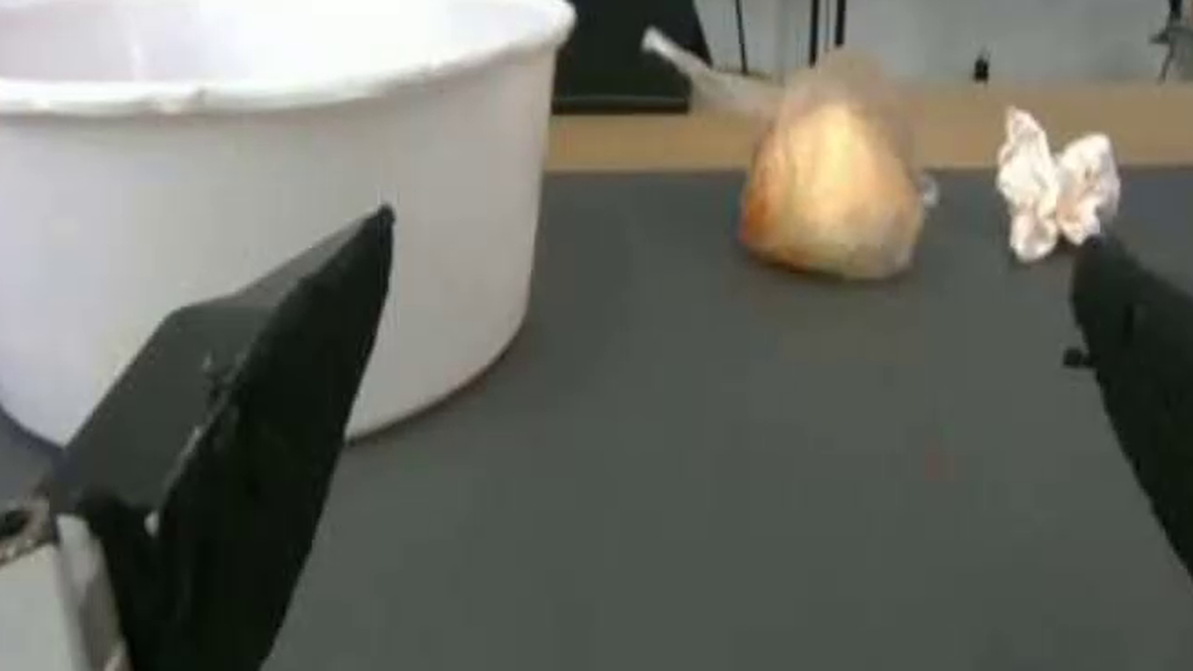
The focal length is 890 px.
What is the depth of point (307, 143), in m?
0.225
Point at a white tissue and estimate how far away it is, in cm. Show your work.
Location: (1060, 196)
Edge pixels: (1000, 189), (1115, 166)
Span in pixels = sqrt((1115 - 1000)^2 + (189 - 166)^2) = 117 px
Real span: about 5.3 cm
Depth = focal length * real span / span in pixels = 890 * 5.3 / 117 = 40.3 cm
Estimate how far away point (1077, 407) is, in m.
0.303
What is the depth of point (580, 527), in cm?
24.3
